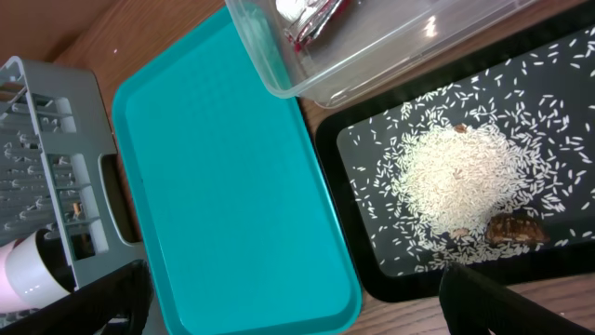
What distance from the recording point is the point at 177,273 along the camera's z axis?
444 millimetres

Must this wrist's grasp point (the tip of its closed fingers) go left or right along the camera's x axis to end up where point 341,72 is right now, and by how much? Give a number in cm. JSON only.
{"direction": "right", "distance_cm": 3.9}

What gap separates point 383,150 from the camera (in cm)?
31.5

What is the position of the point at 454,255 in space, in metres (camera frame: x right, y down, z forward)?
(0.153, 0.085, 0.287)

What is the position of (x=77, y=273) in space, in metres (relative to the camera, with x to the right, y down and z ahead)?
(-0.282, 0.139, 0.389)

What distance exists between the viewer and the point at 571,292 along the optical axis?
0.827 feet

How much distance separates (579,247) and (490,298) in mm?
260

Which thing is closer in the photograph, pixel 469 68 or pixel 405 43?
pixel 405 43

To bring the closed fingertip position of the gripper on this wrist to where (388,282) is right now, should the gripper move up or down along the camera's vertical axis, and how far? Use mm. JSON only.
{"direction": "down", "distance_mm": 86}

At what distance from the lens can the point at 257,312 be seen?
1.257 ft

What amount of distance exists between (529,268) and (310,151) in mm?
230

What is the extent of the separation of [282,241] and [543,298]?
0.256 m

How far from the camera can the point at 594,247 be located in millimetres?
243

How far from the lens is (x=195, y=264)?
427 millimetres

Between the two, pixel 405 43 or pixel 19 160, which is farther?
pixel 19 160

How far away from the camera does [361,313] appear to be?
32.7 centimetres

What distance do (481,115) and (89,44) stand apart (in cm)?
61.9

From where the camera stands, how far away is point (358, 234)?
324 mm

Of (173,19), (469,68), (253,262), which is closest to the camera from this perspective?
(469,68)

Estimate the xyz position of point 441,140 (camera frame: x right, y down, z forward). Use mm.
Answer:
(142, -24, 291)

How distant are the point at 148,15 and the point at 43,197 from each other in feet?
1.190

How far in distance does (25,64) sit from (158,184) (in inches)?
10.17

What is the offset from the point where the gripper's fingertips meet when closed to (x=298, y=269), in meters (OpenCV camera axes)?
(0.005, 0.088, 0.263)

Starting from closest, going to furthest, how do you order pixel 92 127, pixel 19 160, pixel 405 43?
pixel 405 43, pixel 92 127, pixel 19 160

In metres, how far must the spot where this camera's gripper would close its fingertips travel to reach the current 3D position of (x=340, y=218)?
0.234

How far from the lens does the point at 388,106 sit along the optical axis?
1.019 feet

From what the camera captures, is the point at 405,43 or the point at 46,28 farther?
the point at 46,28
